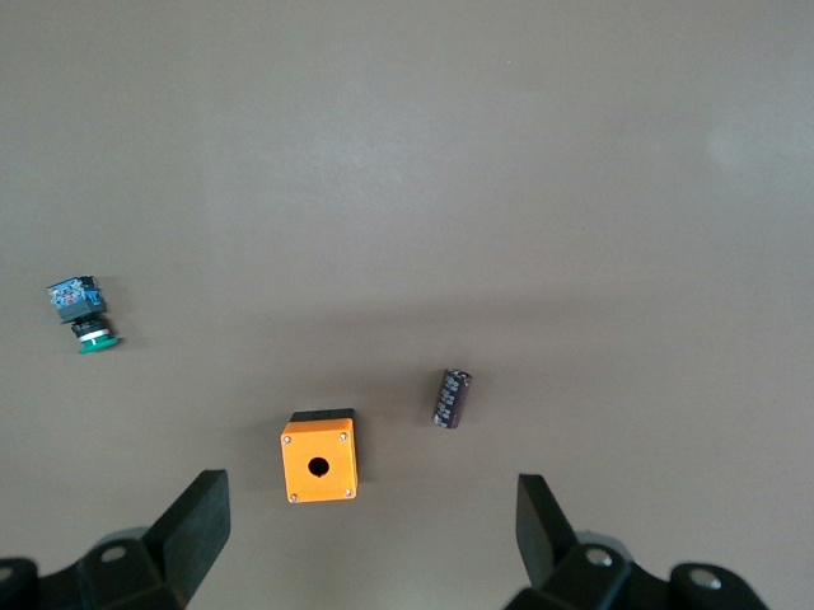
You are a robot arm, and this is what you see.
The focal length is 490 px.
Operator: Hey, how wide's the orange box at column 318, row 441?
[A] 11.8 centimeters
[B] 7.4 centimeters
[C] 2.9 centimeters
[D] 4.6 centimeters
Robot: [B] 7.4 centimeters
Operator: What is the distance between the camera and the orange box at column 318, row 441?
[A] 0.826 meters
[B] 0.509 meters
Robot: [B] 0.509 meters
